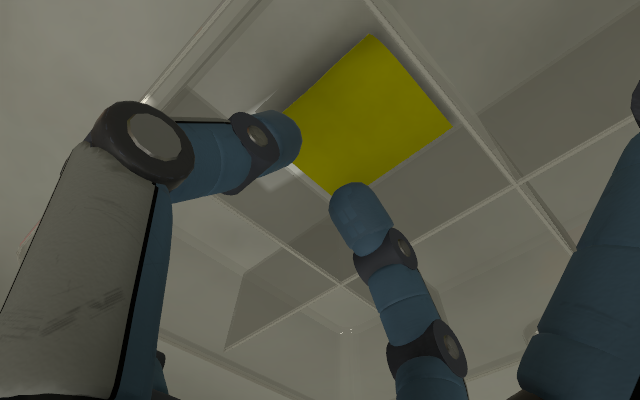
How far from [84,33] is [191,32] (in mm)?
48

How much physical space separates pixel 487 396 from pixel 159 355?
1.225 ft

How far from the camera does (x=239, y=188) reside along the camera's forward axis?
0.108 m

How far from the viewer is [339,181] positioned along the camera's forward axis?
9.03 inches

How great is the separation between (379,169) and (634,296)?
183 mm

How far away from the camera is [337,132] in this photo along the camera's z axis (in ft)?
0.685

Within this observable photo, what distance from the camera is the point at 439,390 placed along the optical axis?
105 millimetres

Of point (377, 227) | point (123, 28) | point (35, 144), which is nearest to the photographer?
point (377, 227)

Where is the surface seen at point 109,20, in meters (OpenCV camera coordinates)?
(-0.092, -0.079, 0.178)

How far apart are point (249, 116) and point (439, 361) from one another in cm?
8.5

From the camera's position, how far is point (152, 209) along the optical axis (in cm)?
6.4

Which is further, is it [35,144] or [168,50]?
[35,144]

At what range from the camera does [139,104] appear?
76 mm

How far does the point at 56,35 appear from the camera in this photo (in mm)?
182

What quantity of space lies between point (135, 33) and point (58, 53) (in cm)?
3.9

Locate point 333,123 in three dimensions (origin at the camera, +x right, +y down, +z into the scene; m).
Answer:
(0.007, -0.039, 0.205)

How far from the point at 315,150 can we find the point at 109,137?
154 mm

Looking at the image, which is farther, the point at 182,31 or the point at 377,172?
the point at 377,172

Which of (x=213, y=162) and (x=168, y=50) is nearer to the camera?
(x=213, y=162)

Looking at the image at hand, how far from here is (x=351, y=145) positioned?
21.4 centimetres

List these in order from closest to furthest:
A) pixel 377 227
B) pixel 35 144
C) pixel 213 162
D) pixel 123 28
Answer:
pixel 213 162, pixel 377 227, pixel 123 28, pixel 35 144

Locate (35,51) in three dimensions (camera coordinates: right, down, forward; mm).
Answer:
(-131, -69, 187)

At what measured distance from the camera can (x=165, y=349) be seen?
356 mm
